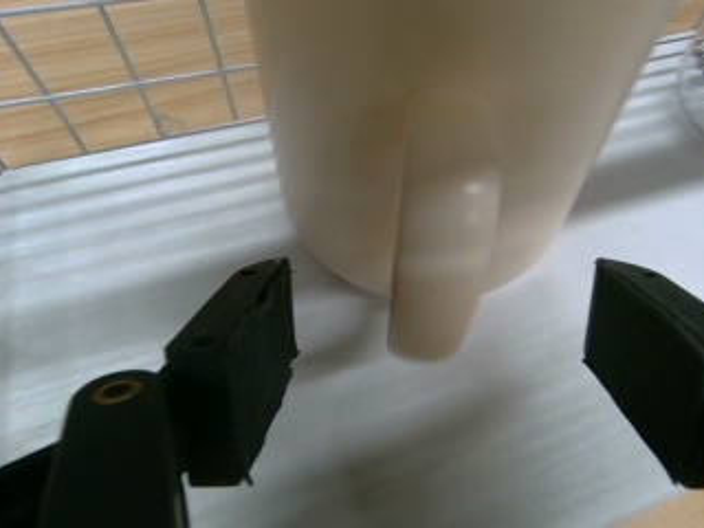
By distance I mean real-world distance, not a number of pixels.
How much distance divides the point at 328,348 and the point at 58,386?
0.068 m

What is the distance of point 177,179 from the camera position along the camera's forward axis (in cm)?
15.7

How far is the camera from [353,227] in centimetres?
10.9

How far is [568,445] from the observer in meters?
0.112

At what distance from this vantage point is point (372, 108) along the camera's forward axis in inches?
3.11

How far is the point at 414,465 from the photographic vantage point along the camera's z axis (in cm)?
11.2

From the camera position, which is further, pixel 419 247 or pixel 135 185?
pixel 135 185

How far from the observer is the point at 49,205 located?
0.505 feet

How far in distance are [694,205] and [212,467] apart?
0.519 feet

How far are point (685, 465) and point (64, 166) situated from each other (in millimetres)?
181

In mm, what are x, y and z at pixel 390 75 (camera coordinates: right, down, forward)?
(6, -29, 73)

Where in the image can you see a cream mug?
(434, 122)

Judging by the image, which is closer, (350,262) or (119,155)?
(350,262)

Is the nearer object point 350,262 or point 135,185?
point 350,262

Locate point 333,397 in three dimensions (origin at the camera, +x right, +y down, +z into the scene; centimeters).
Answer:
(-0.4, 3.3, 12.0)

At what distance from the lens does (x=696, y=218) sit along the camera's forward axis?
0.467 feet

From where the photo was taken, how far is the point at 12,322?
13.5cm
